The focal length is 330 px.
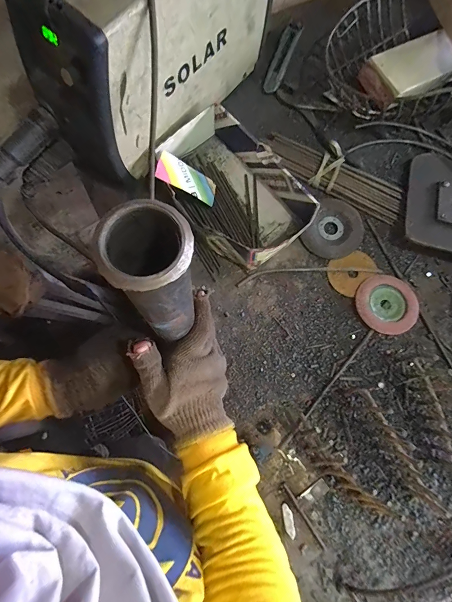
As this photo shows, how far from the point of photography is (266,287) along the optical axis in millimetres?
492

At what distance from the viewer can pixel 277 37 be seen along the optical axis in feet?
1.885

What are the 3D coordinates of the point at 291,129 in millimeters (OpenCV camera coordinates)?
(112, -291, 551)

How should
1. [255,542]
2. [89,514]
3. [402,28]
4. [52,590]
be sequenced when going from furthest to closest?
[402,28], [255,542], [89,514], [52,590]

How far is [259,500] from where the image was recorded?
1.061 feet

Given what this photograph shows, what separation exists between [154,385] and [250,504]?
0.149 meters

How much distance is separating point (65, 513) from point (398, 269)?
0.505 meters

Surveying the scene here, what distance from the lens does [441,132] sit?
55.9 cm

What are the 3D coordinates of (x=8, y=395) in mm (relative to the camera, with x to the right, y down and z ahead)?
(-233, 102, 350)

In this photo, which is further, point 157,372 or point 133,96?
point 133,96

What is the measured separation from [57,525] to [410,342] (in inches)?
18.47

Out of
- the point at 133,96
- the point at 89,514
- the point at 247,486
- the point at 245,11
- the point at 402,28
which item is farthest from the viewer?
the point at 402,28

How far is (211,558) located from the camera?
29.4 centimetres

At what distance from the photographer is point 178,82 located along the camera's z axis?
1.419ft

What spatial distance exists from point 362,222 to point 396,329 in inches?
6.81

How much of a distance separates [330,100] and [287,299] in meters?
0.361

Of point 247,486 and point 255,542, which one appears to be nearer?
point 255,542

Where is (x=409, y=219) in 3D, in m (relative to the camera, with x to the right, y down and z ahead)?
(0.280, -0.124, 0.498)

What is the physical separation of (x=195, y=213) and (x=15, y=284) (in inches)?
19.40

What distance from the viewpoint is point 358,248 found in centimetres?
50.6

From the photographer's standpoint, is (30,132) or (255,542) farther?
(30,132)

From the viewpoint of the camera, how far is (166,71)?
15.77 inches

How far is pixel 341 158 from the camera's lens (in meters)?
0.525
